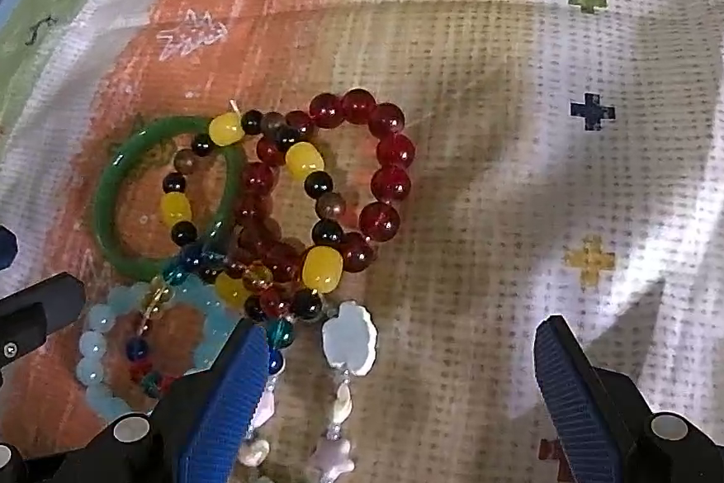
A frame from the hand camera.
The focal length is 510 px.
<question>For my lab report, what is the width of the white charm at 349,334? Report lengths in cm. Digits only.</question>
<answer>1.7</answer>
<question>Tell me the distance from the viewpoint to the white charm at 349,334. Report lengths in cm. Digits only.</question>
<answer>15.5</answer>
